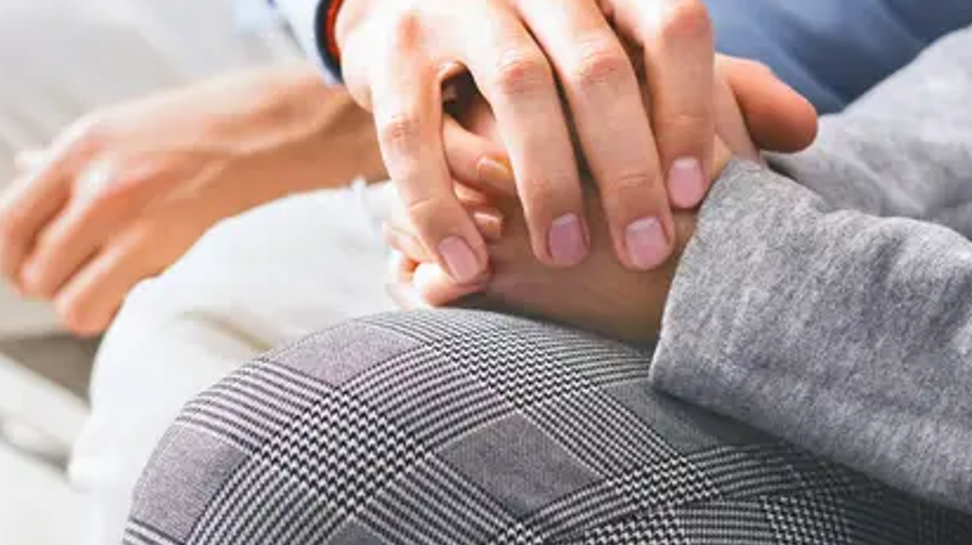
The camera is separated from the sweater cuff seen at 725,284 by 78 cm.
As for the spot at pixel 86,27 and the spot at pixel 211,333, the farther away is the spot at pixel 86,27.
The segment joining the sweater cuff seen at 725,284 and the spot at pixel 211,333 has a length of 23 cm.
The distance from the camera to the spot at pixel 895,166 is 91 cm.
Measured from the camera, the spot at pixel 543,404 is 76 cm away.
